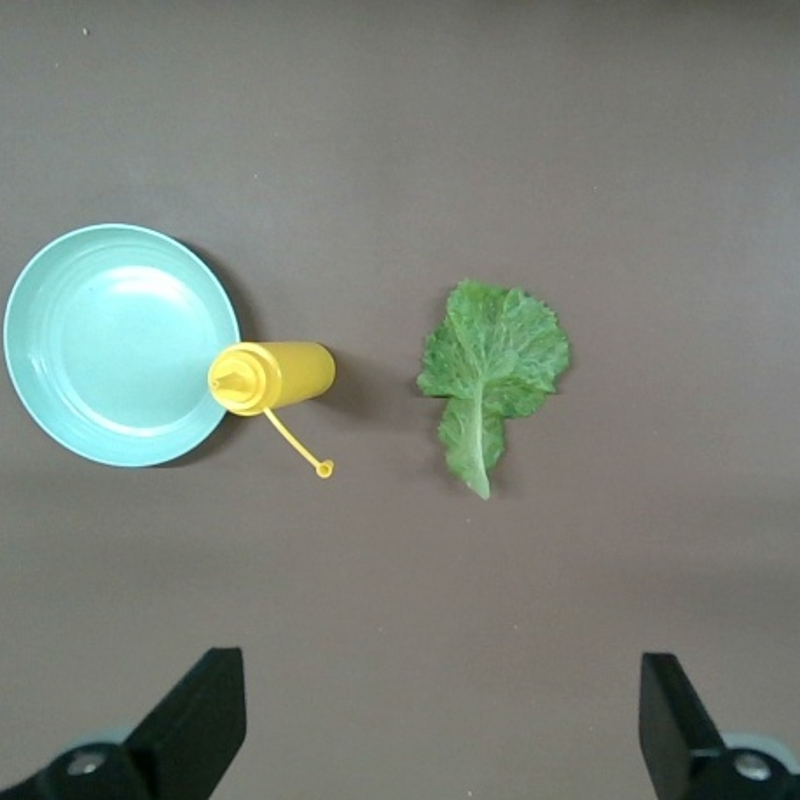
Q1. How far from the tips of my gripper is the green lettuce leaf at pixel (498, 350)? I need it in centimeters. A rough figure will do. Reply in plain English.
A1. That's about 40 centimeters.

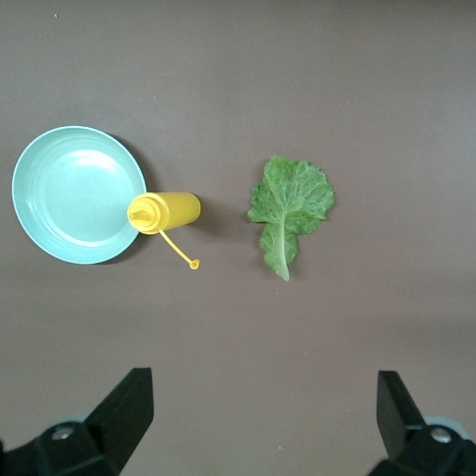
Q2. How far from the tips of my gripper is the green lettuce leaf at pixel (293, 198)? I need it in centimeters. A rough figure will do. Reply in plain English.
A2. That's about 40 centimeters.

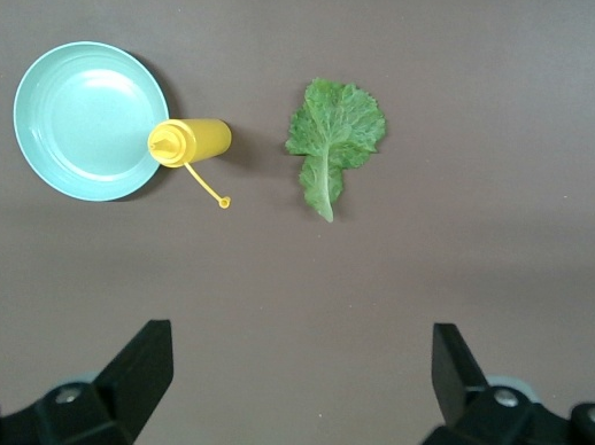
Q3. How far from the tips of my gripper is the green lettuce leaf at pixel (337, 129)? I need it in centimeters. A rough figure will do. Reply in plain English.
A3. That's about 40 centimeters.

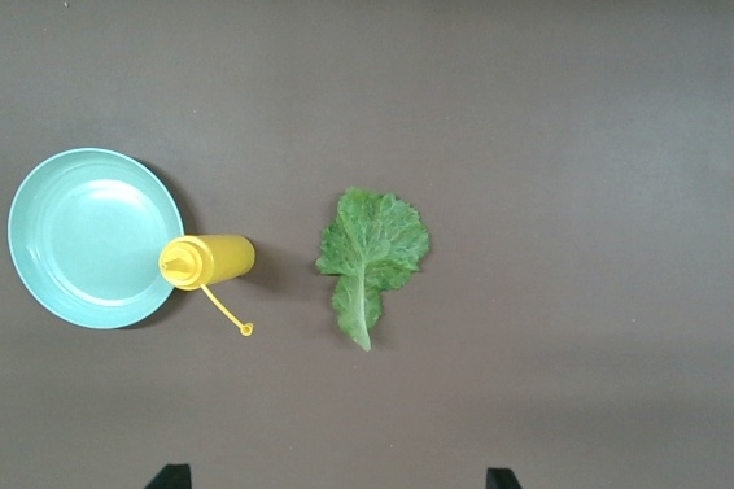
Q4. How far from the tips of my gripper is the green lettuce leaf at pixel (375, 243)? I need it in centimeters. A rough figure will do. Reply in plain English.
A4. That's about 40 centimeters.

